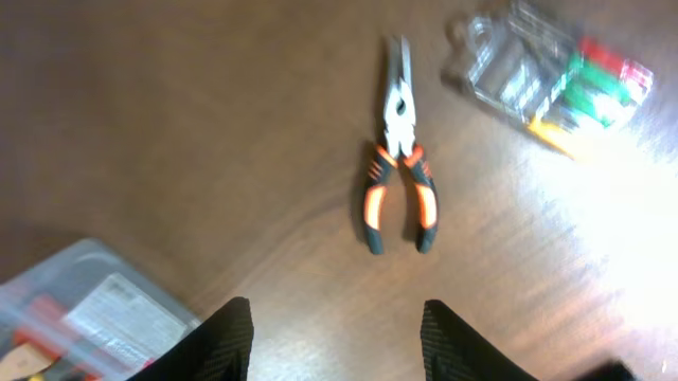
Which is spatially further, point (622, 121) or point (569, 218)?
point (569, 218)

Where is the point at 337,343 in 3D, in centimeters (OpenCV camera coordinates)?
(0.2, 15.6, 34.7)

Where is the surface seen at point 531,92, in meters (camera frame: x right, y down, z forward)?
(0.140, -0.069, 0.244)

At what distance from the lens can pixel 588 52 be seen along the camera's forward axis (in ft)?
0.760

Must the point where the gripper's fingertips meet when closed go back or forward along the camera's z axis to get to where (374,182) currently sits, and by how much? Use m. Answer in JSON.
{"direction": "forward", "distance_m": 0.170}

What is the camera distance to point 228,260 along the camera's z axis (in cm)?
31.5

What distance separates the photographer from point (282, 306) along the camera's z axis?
0.332m

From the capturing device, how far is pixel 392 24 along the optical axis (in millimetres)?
237

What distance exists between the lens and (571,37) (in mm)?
233

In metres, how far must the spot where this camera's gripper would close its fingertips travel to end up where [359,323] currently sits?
0.261

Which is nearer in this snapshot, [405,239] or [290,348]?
[405,239]

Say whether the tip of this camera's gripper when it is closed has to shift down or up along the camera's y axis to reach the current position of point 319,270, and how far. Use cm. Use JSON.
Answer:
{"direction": "down", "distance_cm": 4.0}

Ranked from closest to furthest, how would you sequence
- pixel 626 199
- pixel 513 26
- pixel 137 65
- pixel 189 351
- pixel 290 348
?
1. pixel 189 351
2. pixel 513 26
3. pixel 137 65
4. pixel 626 199
5. pixel 290 348

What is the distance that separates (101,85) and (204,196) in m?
0.114

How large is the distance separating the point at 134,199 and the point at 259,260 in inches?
4.72

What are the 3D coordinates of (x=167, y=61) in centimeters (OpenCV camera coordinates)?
(-12.4, -9.4, 25.1)

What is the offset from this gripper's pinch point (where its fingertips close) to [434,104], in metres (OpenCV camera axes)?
(0.074, -0.098, 0.161)

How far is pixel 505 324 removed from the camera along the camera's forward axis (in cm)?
33.0

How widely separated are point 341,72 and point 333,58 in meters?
0.011

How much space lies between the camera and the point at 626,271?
303 millimetres

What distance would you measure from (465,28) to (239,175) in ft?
0.660

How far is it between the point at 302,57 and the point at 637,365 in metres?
0.436

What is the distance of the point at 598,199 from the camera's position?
0.278 metres

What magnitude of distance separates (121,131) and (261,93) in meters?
0.119

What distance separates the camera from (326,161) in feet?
0.904

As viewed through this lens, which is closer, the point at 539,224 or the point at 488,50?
the point at 488,50

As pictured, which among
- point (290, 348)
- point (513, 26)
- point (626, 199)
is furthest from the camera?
point (290, 348)
